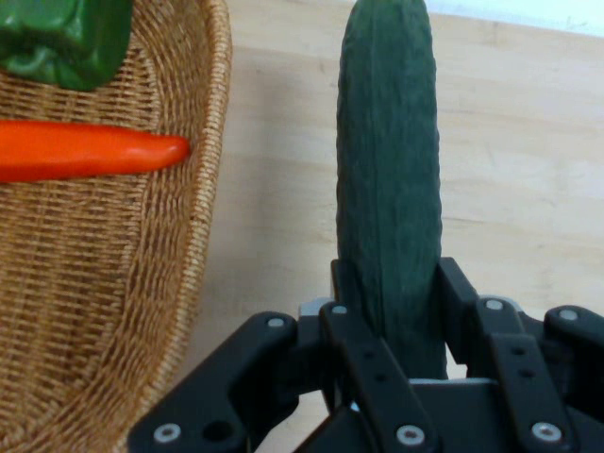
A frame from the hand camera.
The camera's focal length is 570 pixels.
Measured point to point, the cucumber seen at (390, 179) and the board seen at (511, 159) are 20.8cm apart.
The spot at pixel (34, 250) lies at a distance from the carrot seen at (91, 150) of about 6.3cm.
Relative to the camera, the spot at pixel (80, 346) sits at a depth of 30.2cm.
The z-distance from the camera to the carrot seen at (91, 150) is 30.9cm.
